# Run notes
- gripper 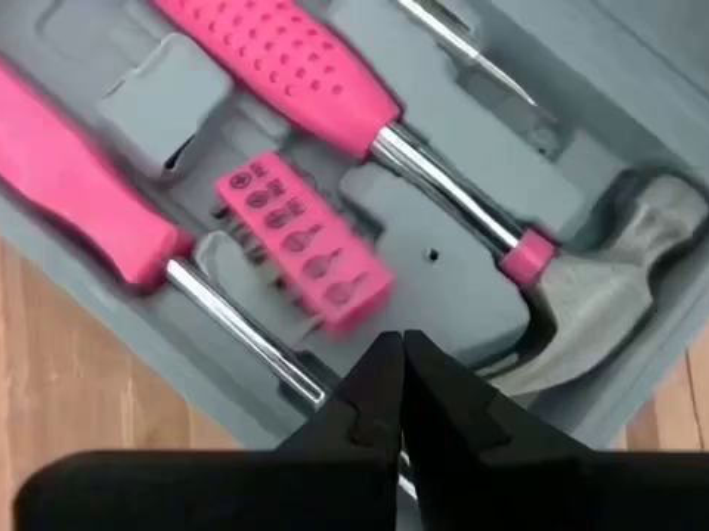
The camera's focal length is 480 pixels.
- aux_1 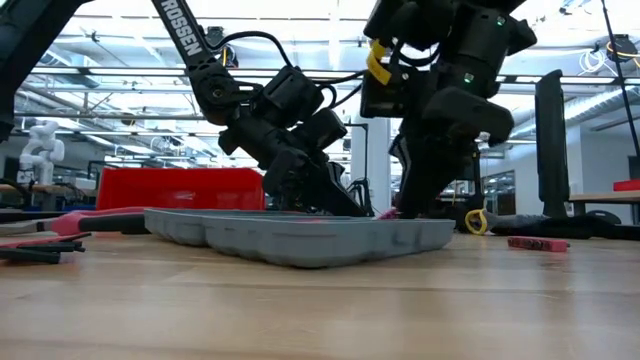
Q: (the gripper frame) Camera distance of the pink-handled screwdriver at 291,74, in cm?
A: 11.2
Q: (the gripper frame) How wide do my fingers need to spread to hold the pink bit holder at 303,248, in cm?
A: 1.9
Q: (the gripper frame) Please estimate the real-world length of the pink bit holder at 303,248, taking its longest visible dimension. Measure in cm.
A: 4.4
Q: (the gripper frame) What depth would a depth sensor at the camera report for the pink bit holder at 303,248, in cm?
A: 10.8
